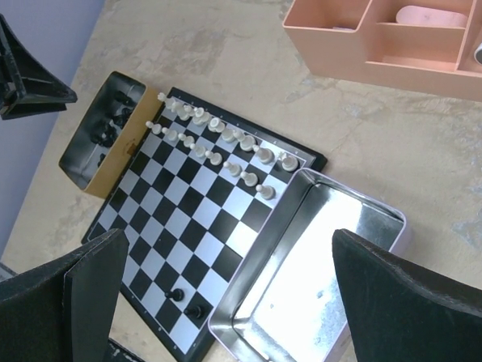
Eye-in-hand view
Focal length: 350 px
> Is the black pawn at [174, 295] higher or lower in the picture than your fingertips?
Lower
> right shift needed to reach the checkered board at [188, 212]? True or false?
False
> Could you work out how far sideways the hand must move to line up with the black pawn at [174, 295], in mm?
left: 68
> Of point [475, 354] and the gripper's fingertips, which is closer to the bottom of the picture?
Point [475, 354]
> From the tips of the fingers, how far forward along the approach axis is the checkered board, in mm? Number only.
187
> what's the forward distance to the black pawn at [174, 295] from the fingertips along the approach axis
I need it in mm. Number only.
92
